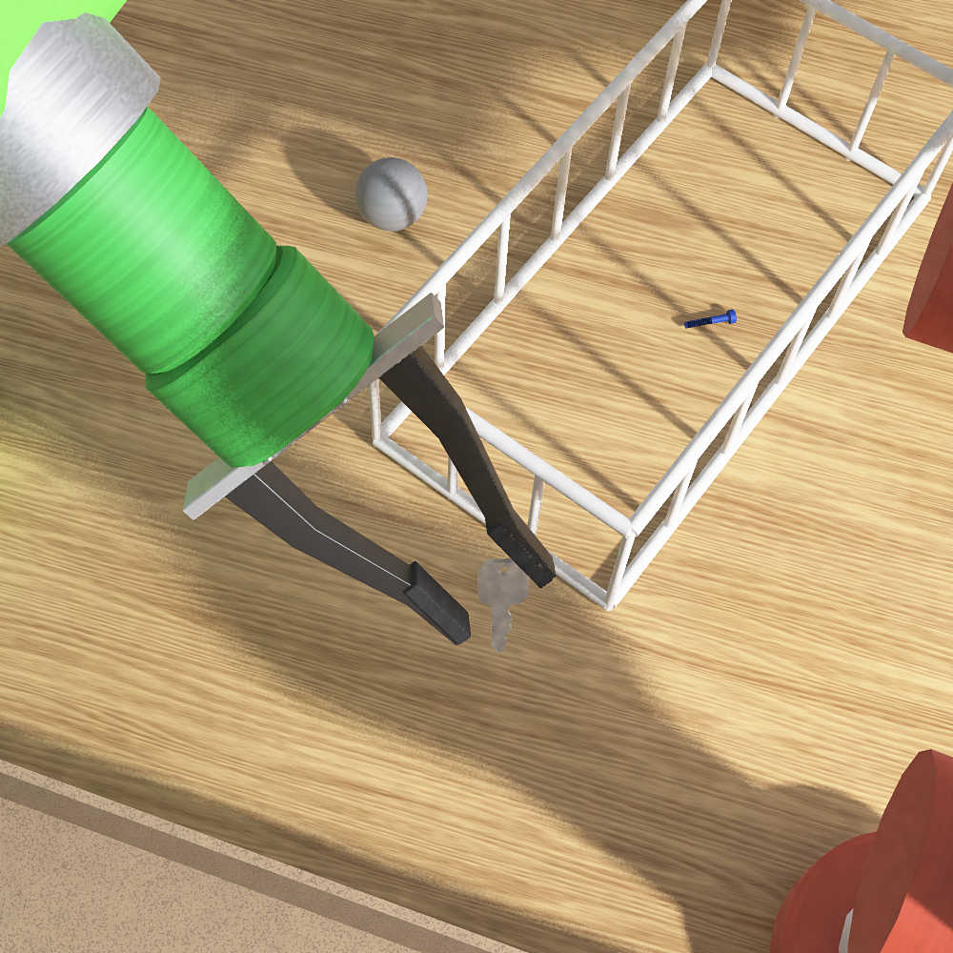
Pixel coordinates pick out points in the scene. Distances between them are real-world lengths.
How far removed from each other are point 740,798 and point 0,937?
342mm

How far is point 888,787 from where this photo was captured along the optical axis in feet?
2.339

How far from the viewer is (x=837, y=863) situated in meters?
0.662

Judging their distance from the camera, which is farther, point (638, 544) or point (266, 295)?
point (638, 544)

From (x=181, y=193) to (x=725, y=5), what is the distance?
468mm

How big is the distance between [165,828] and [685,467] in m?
0.272

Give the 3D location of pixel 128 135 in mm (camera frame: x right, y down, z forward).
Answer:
(-107, -104, 462)

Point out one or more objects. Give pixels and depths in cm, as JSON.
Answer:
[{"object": "bolt", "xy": [713, 319], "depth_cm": 81.5}, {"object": "key", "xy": [501, 595], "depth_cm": 57.7}]

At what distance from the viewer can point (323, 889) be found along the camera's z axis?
0.612 metres

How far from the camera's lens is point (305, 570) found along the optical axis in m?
0.752

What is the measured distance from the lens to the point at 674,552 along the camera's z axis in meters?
0.762

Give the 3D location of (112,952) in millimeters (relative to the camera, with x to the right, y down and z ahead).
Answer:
(-161, 211, 668)

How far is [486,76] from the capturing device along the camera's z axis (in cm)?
89.0

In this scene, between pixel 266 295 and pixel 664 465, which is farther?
pixel 664 465

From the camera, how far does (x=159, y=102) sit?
875 millimetres

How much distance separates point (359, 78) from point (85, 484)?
296mm

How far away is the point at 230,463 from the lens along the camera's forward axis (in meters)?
0.521

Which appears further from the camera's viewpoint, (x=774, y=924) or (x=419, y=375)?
(x=774, y=924)
